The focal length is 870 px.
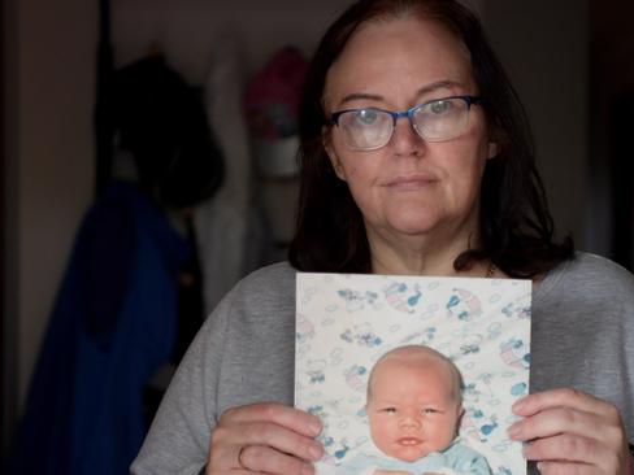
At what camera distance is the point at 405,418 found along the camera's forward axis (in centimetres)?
88

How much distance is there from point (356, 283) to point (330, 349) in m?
0.08

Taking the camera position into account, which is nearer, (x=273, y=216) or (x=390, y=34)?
(x=390, y=34)

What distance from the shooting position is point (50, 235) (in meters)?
2.79

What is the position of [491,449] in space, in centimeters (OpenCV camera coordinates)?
(18, 22, 88)

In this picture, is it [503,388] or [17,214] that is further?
[17,214]

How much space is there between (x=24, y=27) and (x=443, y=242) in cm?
198

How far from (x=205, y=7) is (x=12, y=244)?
1032 millimetres

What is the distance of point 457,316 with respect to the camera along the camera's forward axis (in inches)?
35.2

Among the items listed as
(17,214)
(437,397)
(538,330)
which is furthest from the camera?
(17,214)

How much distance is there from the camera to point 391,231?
112cm

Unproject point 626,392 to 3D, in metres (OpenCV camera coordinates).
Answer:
(0.38, 0.19, 1.06)

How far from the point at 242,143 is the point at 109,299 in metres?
0.65

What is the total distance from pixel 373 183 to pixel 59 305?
1.82 metres

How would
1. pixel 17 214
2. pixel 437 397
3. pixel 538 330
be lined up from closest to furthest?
pixel 437 397 → pixel 538 330 → pixel 17 214

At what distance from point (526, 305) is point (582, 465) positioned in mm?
172

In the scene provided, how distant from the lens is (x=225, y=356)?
3.89ft

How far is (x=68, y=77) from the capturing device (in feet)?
9.26

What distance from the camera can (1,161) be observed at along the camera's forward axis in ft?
8.30

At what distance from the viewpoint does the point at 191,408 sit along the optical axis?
1.19 metres

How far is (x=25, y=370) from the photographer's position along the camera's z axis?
278 cm

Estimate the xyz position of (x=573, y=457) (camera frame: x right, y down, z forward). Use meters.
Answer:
(0.26, 0.22, 0.87)

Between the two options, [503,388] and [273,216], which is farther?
[273,216]
